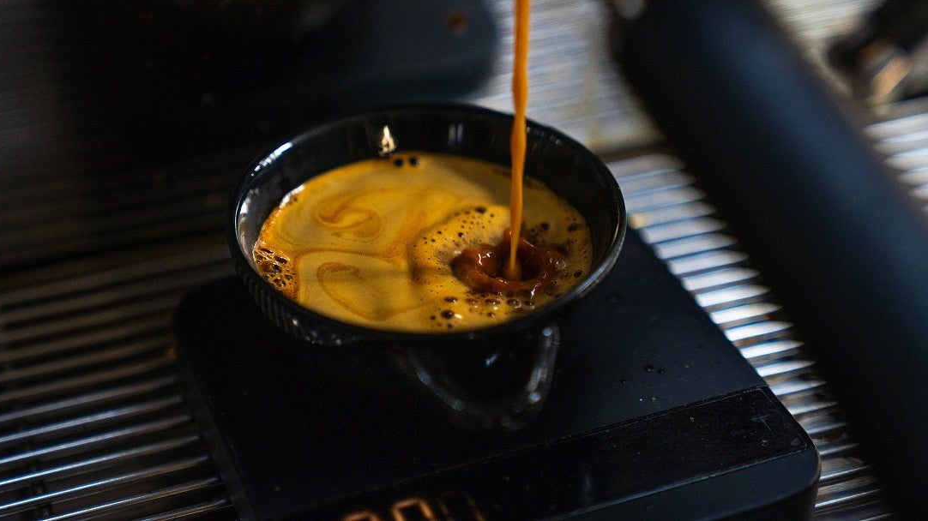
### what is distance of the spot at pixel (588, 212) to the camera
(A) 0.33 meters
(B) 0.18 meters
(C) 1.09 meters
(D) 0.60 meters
A

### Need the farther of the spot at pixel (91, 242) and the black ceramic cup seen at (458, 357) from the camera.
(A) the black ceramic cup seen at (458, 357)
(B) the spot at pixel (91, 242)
B

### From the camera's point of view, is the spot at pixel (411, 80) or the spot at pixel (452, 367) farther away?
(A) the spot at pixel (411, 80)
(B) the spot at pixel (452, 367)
A

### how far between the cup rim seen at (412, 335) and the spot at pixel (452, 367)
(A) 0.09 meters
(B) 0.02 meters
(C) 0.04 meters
B

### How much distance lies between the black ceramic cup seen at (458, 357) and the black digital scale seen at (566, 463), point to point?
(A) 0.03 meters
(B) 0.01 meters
A

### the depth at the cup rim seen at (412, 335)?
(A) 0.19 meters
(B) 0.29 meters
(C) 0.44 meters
B

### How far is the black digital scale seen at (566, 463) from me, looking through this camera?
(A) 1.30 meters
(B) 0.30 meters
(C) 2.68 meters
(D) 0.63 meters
B

